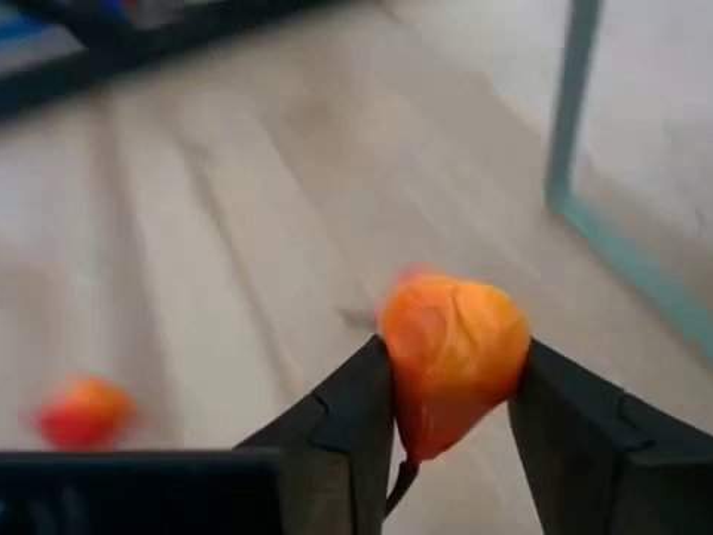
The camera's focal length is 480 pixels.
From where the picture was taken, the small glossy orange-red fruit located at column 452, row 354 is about 9 cm away.
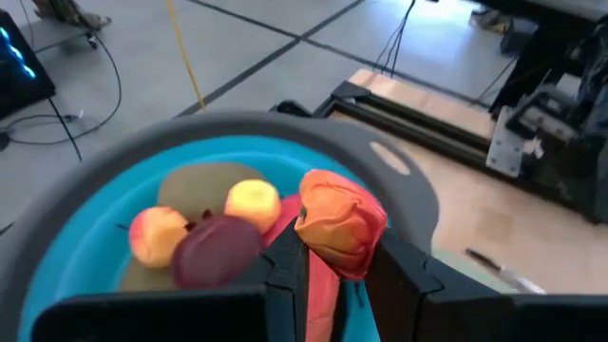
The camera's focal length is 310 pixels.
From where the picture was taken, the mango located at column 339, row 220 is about 8 cm away.
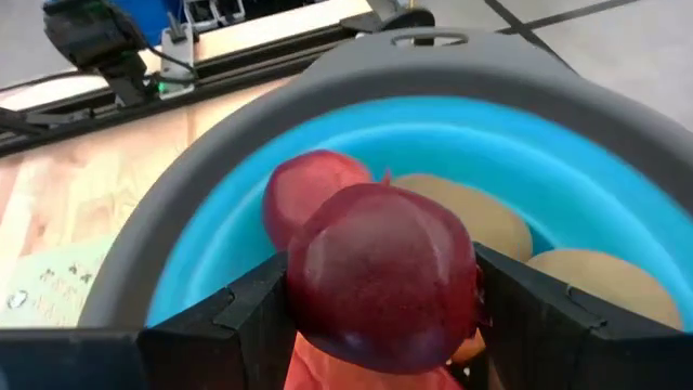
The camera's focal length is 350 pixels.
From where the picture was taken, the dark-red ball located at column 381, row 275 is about 8 cm away.
